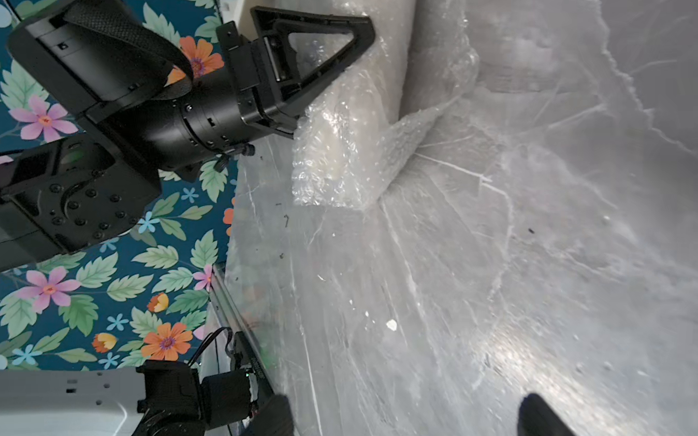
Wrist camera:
The surface at x=203, y=417 has a depth from the camera of 469 millimetres.
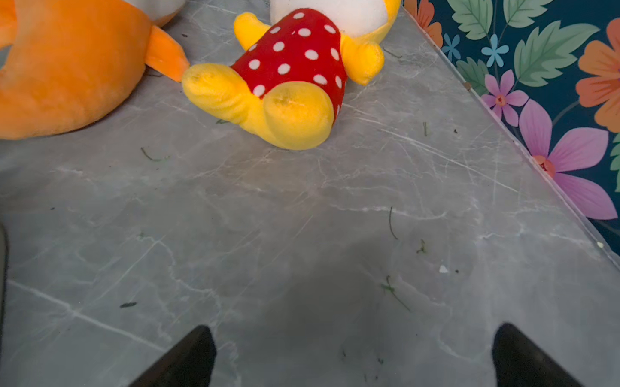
The surface at x=83, y=254 has a depth from the camera of 193 millimetres.
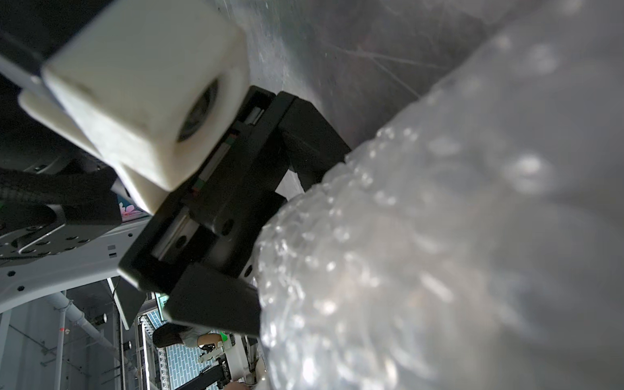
The surface at x=319, y=69 has a depth from the camera of 179 millimetres.
